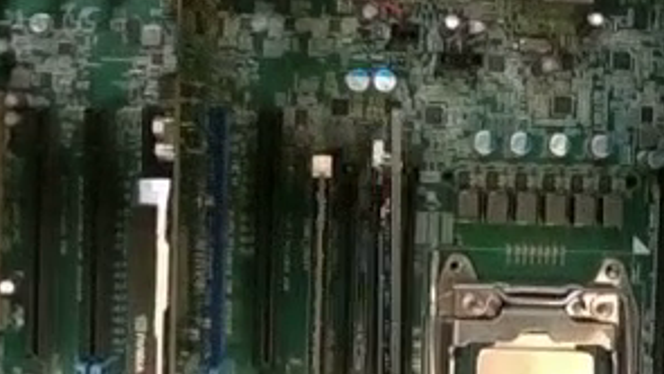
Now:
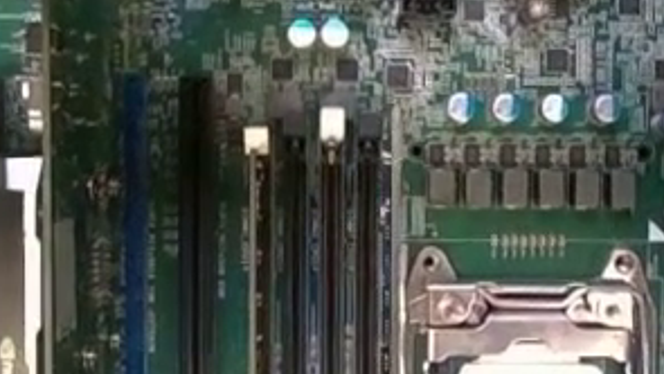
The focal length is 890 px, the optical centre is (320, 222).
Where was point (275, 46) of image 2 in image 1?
[335, 88]
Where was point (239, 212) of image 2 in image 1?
[302, 222]
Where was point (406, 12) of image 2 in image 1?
[442, 64]
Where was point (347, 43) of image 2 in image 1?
[394, 88]
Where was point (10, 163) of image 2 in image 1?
[142, 182]
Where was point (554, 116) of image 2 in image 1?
[559, 150]
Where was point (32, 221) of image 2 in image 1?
[163, 229]
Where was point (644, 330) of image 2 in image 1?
[628, 324]
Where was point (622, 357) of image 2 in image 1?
[609, 346]
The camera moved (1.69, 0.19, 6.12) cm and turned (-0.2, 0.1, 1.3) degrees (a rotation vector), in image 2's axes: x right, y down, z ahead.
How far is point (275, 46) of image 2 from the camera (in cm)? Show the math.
In image 1: (335, 88)
Lens distortion: small
Without the rotation = (335, 88) rotated by (0.2, -0.1, -1.3) degrees = (330, 85)
Disparity in x = 330 - 275 = 55 px
Pixels from centre = 330 - 320 = 10 px
Depth = (focal length * move right - pixels from centre * move ahead) / disparity = (890 * 1.69 - 10 * 6.12) / 55 = (1504.1 - 61.2) / 55 = 1442.9 / 55 = 26.2 cm
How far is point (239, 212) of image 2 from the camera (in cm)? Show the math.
In image 1: (302, 222)
Lens distortion: small
Without the rotation = (302, 222) rotated by (0.2, -0.1, -1.3) degrees = (300, 219)
Disparity in x = 300 - 239 = 61 px
Pixels from centre = 300 - 320 = -20 px
Depth = (focal length * move right - pixels from centre * move ahead) / disparity = (890 * 1.69 - (-20) * 6.12) / 61 = (1504.1 - (-122.4)) / 61 = 1626.5 / 61 = 26.7 cm
